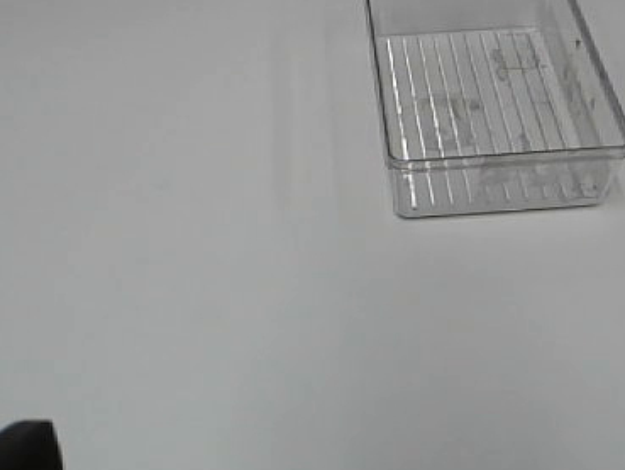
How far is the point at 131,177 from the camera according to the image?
0.513 meters

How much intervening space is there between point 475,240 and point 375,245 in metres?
0.056

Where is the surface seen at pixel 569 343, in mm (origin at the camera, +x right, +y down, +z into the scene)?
(130, 55, 415)

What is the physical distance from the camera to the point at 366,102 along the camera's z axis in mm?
548

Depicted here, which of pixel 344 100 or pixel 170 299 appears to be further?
pixel 344 100

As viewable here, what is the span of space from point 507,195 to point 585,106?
83 mm

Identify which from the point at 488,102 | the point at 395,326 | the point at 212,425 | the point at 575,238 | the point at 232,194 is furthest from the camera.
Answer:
the point at 488,102

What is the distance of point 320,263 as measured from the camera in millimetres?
460

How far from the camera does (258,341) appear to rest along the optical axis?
1.402ft

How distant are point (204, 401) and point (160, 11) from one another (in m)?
0.332

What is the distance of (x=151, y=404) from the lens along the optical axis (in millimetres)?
407

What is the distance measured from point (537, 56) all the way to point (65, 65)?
12.72 inches

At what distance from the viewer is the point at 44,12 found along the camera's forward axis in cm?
63.1

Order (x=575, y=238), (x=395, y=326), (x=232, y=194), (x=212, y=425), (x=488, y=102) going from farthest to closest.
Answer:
1. (x=488, y=102)
2. (x=232, y=194)
3. (x=575, y=238)
4. (x=395, y=326)
5. (x=212, y=425)

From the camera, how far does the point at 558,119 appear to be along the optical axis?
52.6cm

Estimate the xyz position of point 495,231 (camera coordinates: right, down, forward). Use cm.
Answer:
(10.4, -0.2, 46.9)

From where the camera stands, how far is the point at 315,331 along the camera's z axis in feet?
1.409

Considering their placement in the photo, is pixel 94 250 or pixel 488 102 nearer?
pixel 94 250

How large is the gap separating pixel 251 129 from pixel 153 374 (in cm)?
18.3

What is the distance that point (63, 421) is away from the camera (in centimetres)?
40.4

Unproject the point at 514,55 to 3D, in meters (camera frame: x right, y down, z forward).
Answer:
(0.139, -0.123, 0.572)

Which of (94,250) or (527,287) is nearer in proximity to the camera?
(527,287)

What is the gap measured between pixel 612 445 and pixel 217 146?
290mm
